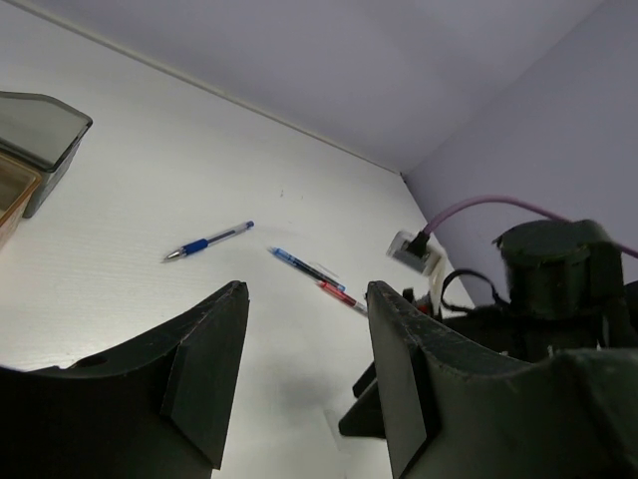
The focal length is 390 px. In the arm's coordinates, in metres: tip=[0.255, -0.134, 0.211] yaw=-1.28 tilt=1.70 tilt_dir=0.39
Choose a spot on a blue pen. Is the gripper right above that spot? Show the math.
Blue pen: at (202, 243)
Going straight down, the gripper lands at: (118, 454)
Offset right in the picture ≈ 0.006 m
Offset up in the picture ≈ 0.205 m
Picture right, in the arm's axes = (cos(yaw), sin(yaw)) = (cos(-1.28), sin(-1.28)) = (0.287, -0.958)
Picture up, in the arm's axes = (-sin(yaw), cos(yaw)) = (0.958, 0.287)
Move = offset right · picture right + offset up · picture up = 0.006 · (0.287, -0.958) + 0.205 · (0.958, 0.287) = (0.198, 0.053) m
Goal = tip + move = (0.255, -0.134) + (0.198, 0.053) = (0.453, -0.081) m
Distance to move = √(0.198² + 0.053²) = 0.205 m
Lined up (within 0.02 m)? 0.205 ≥ 0.02, so no
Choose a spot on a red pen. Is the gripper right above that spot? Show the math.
Red pen: at (329, 288)
Going straight down, the gripper lands at: (118, 454)
Offset right in the picture ≈ 0.181 m
Offset up in the picture ≈ 0.242 m
Picture right, in the arm's axes = (cos(yaw), sin(yaw)) = (cos(-1.28), sin(-1.28)) = (0.287, -0.958)
Picture up, in the arm's axes = (-sin(yaw), cos(yaw)) = (0.958, 0.287)
Move = offset right · picture right + offset up · picture up = 0.181 · (0.287, -0.958) + 0.242 · (0.958, 0.287) = (0.284, -0.104) m
Goal = tip + move = (0.255, -0.134) + (0.284, -0.104) = (0.539, -0.238) m
Distance to move = √(0.284² + (-0.104)²) = 0.302 m
Lined up (within 0.02 m)? 0.302 ≥ 0.02, so no
